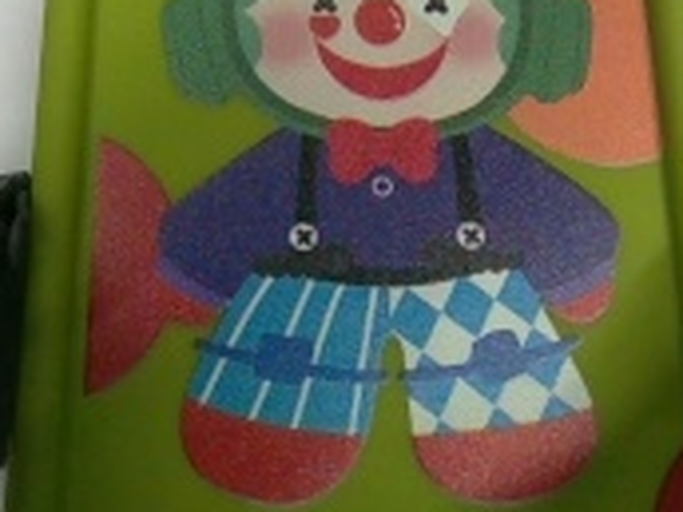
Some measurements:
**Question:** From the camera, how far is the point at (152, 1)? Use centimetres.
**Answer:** 8.9 cm

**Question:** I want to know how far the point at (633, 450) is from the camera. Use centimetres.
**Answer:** 8.2 cm

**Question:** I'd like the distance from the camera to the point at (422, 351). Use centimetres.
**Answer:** 8.3 cm

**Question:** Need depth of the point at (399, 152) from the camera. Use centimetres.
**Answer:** 8.7 cm

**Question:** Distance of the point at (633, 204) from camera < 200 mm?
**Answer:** yes

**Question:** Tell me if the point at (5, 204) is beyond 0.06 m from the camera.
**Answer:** yes

